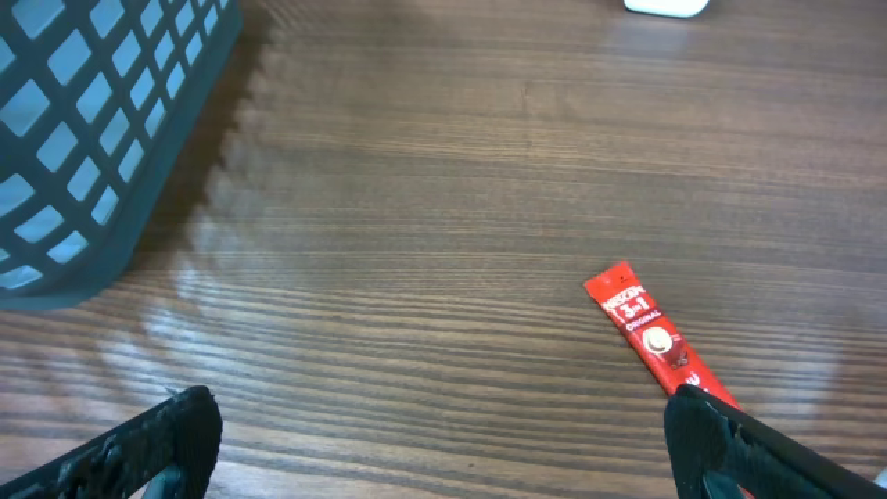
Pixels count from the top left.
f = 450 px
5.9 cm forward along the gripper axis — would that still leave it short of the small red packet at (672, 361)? yes
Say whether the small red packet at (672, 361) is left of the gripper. no
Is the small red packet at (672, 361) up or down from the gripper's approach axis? down
